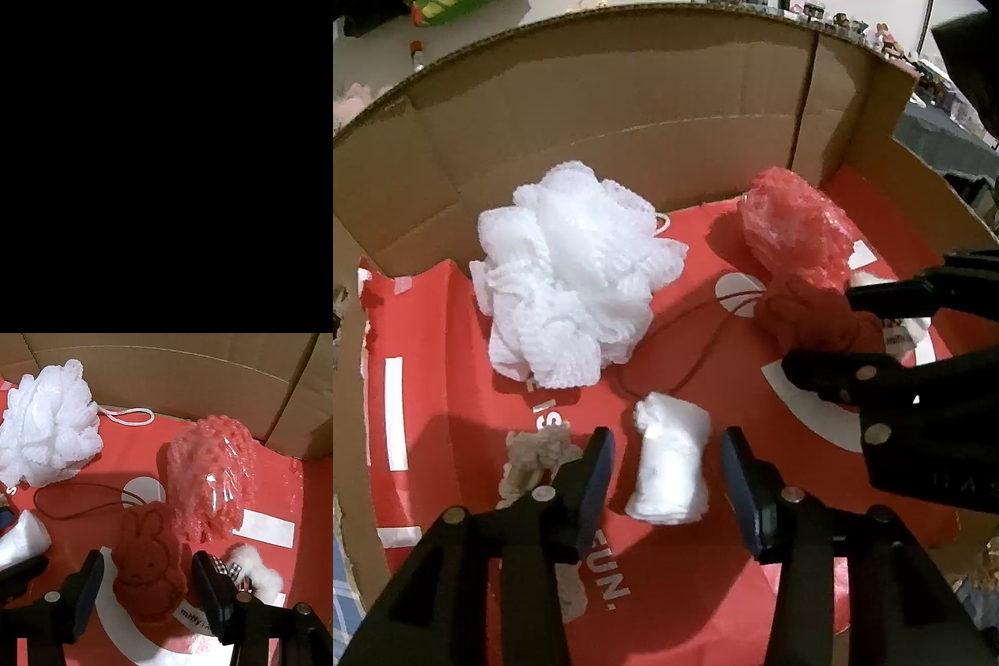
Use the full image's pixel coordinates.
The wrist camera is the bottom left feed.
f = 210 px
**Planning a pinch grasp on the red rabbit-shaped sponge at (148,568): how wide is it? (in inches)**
Probably around 1.3 in.

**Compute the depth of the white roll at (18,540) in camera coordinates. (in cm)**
I'd estimate 12.5 cm.

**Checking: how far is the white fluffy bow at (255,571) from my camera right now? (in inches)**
4.6 in or so.

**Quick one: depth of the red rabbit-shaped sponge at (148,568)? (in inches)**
It's 4.1 in away.

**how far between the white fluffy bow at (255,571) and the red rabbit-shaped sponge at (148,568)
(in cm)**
That's roughly 7.0 cm.

